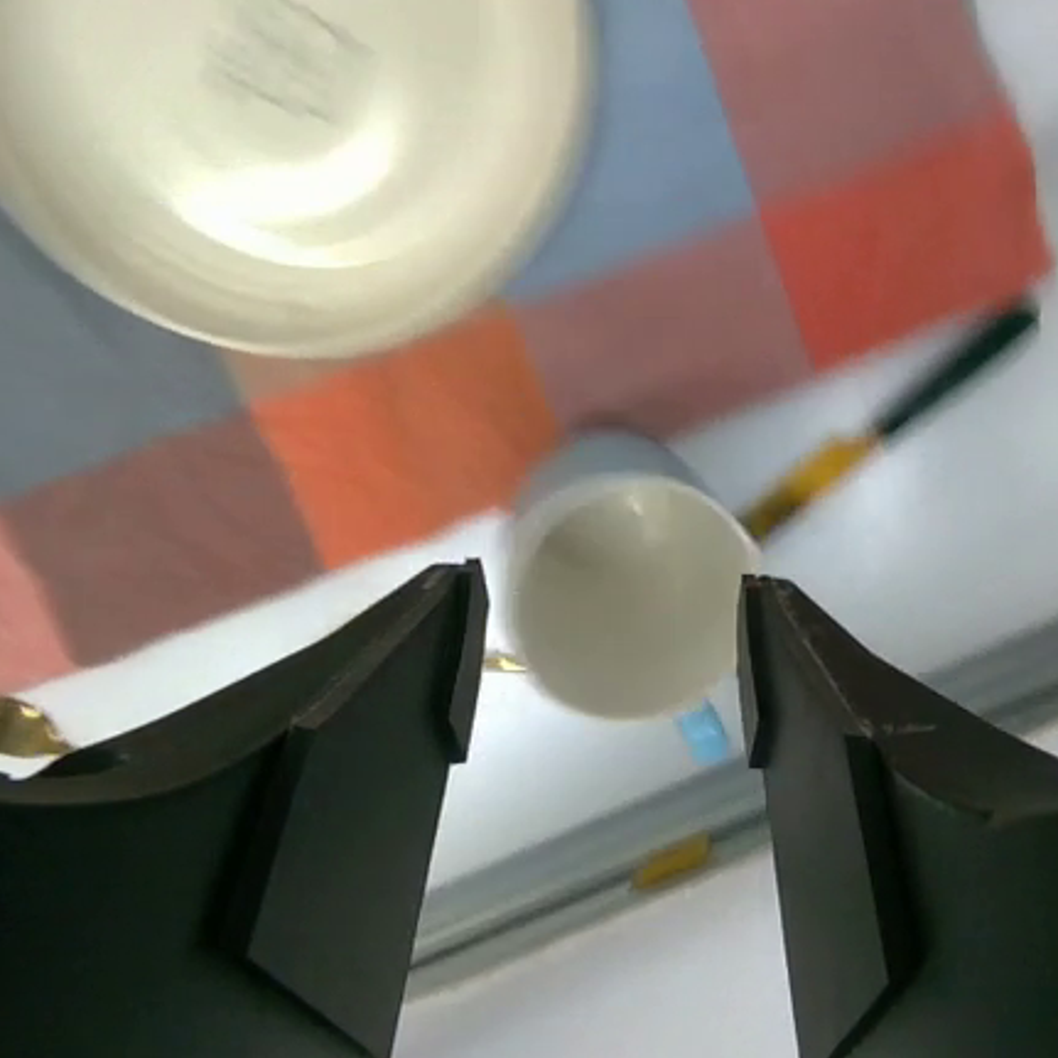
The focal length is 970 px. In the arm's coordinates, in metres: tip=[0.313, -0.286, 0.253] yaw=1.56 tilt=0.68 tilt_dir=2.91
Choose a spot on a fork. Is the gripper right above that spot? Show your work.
Fork: at (13, 727)
Where the gripper would land: (530, 398)
Gap right in the picture ≈ -0.208 m
Gap up in the picture ≈ -0.129 m
Picture right, in the arm's axes = (cos(yaw), sin(yaw)) = (cos(1.56), sin(1.56)) = (0.011, 1.000)
Picture up, in the arm's axes = (-sin(yaw), cos(yaw)) = (-1.000, 0.011)
Move = gap right × picture right + gap up × picture up = -0.208 × (0.011, 1.000) + (-0.129) × (-1.000, 0.011) = (0.127, -0.209) m
Target = tip + move = (0.313, -0.286) + (0.127, -0.209) = (0.440, -0.495) m
Length of the move = √(0.127² + (-0.209)²) = 0.245 m
Lined up (within 0.02 m)? 0.245 ≥ 0.02, so no
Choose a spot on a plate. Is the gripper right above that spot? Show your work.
Plate: at (285, 114)
Where the gripper would land: (530, 398)
Gap right in the picture ≈ -0.082 m
Gap up in the picture ≈ 0.101 m
Picture right, in the arm's axes = (cos(yaw), sin(yaw)) = (cos(1.56), sin(1.56)) = (0.011, 1.000)
Picture up, in the arm's axes = (-sin(yaw), cos(yaw)) = (-1.000, 0.011)
Move = gap right × picture right + gap up × picture up = -0.082 × (0.011, 1.000) + 0.101 × (-1.000, 0.011) = (-0.102, -0.081) m
Target = tip + move = (0.313, -0.286) + (-0.102, -0.081) = (0.211, -0.367) m
Length of the move = √((-0.102)² + (-0.081)²) = 0.130 m
Lined up (within 0.02 m)? 0.130 ≥ 0.02, so no
